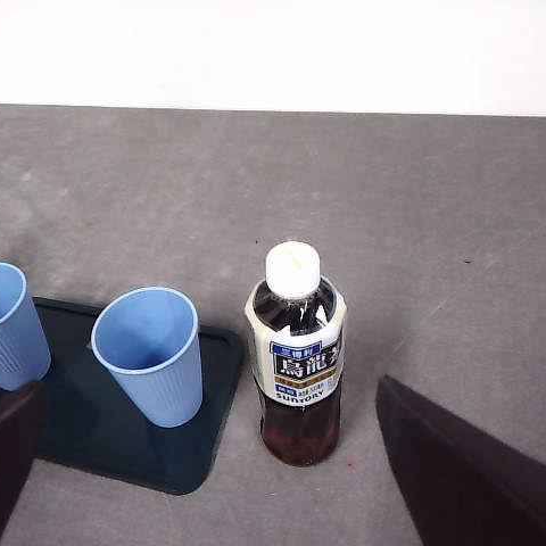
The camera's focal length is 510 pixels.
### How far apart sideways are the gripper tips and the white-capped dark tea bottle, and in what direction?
From here, 2.0 inches to the right.

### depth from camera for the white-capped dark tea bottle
It's about 12.0 inches away.

